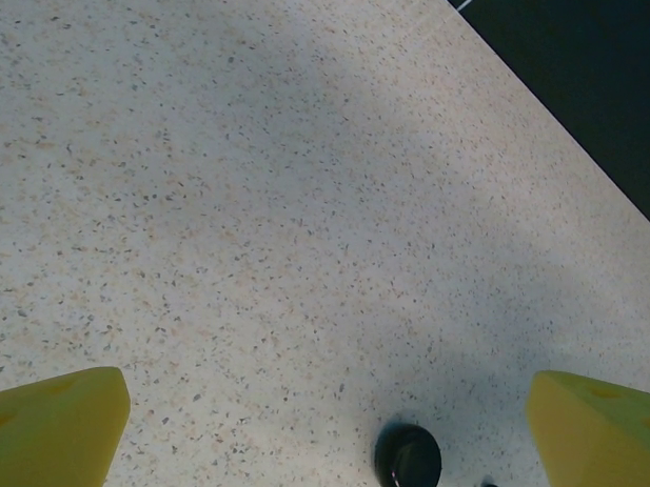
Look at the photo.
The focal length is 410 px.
### What's nearer the camera in this picture, the surface at x=621, y=77 or the surface at x=318, y=122?
[A] the surface at x=621, y=77
[B] the surface at x=318, y=122
[B] the surface at x=318, y=122

### camera to the surface at x=204, y=274 distance pls
[A] 47.2 cm
[B] 23.9 cm
[C] 12.2 cm
[B] 23.9 cm

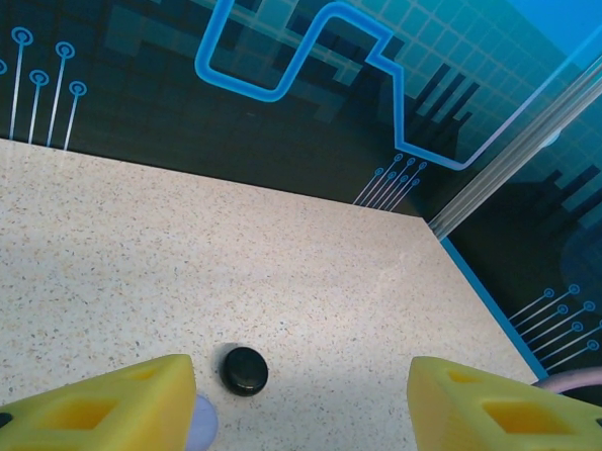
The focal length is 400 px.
### What's nearer the camera in this picture, the surface at x=34, y=317 or the surface at x=456, y=153?
[A] the surface at x=34, y=317
[B] the surface at x=456, y=153
[A] the surface at x=34, y=317

### camera to the surface at x=531, y=305 distance pls
[A] 26.8 cm
[B] 45.6 cm
[C] 77.5 cm
[D] 15.8 cm
[C] 77.5 cm

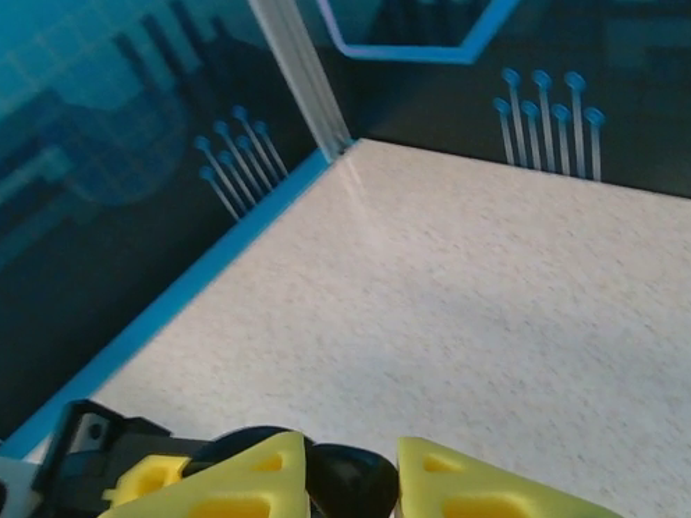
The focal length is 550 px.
### What's nearer the camera in this picture, the surface at x=266, y=266 or the surface at x=219, y=422?
[A] the surface at x=266, y=266
[B] the surface at x=219, y=422
[B] the surface at x=219, y=422

### camera to the surface at x=52, y=410 distance pls
[A] 69.7 cm
[B] 103.3 cm
[A] 69.7 cm

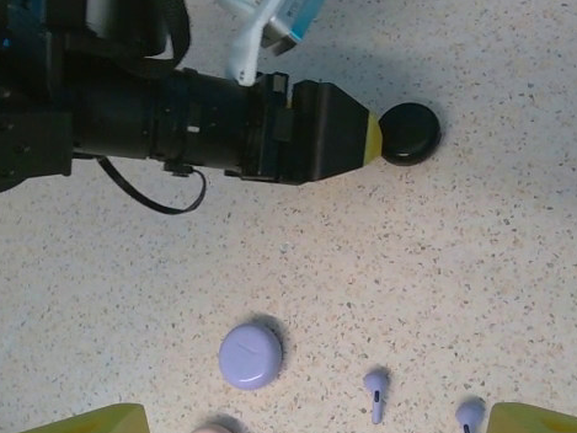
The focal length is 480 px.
### What's nearer the camera in this picture, the surface at x=532, y=303 or the surface at x=254, y=410?
[A] the surface at x=254, y=410
[B] the surface at x=532, y=303
[B] the surface at x=532, y=303

### camera to the surface at x=62, y=321 distance pls
[A] 72.1 cm
[B] 112.9 cm
[C] 46.1 cm
[C] 46.1 cm

